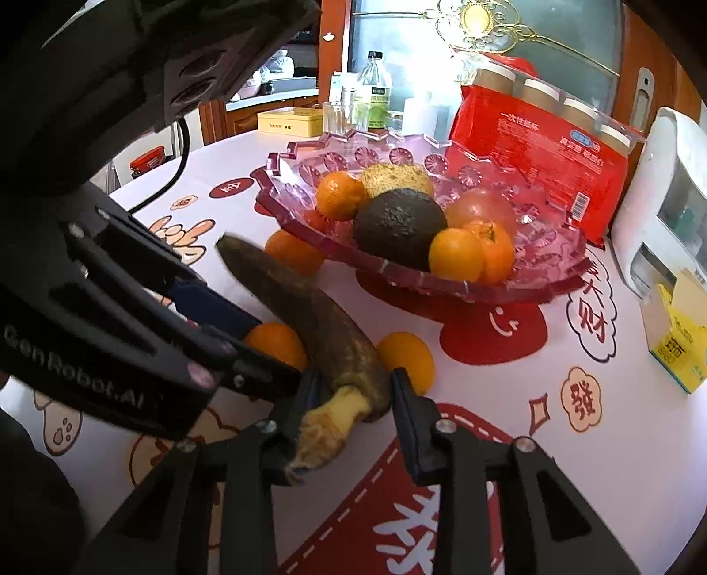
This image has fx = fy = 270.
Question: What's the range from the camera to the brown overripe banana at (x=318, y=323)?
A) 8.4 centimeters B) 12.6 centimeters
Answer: B)

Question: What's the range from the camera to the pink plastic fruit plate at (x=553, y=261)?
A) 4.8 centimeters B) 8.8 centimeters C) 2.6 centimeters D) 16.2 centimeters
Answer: D)

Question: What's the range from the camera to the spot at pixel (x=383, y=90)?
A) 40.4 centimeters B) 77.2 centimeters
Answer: A)

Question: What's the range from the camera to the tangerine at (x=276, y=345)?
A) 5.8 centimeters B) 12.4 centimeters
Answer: B)

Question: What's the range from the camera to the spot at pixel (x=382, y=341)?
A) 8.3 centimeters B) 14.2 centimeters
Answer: B)

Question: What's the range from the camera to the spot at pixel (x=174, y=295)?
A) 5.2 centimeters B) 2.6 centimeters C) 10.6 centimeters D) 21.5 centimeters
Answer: C)

